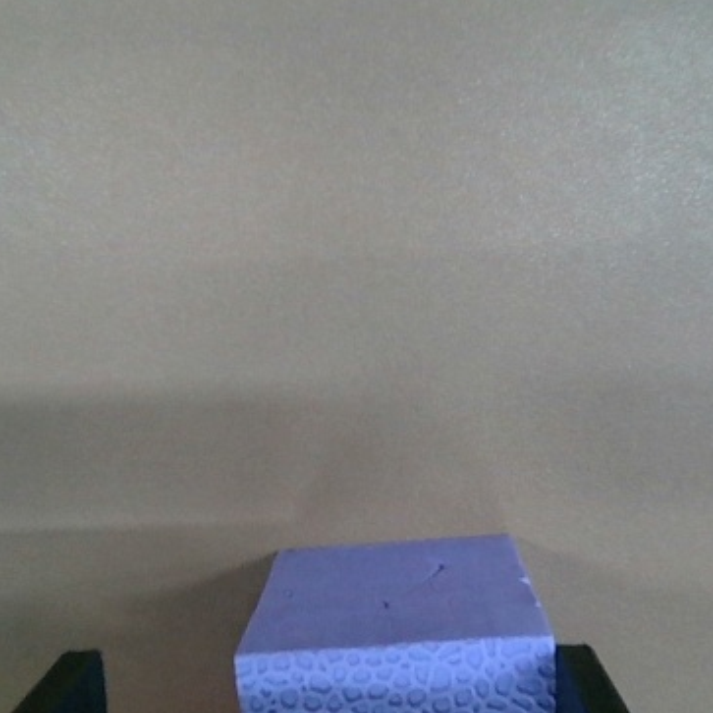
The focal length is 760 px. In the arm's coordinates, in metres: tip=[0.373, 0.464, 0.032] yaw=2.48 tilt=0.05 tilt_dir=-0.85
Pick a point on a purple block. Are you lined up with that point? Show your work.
Purple block: pixel (395, 686)
Where the gripper would land: (329, 660)
Offset right in the picture ≈ 0.015 m
Offset up in the picture ≈ 0.008 m (measured parallel to the ground, though from here the point appears below the landing spot)
Picture right, in the arm's axes = (cos(yaw), sin(yaw)) = (cos(2.48), sin(2.48)) = (-0.789, 0.614)
Picture up, in the arm's axes = (-sin(yaw), cos(yaw)) = (-0.614, -0.789)
Move = offset right × picture right + offset up × picture up = 0.015 × (-0.789, 0.614) + 0.008 × (-0.614, -0.789) = (-0.017, 0.003) m
Target = tip + move = (0.373, 0.464) + (-0.017, 0.003) = (0.356, 0.467) m
Length of the move = √((-0.017)² + 0.003²) = 0.017 m
Lined up (within 0.02 m)? 0.017 < 0.02, so yes
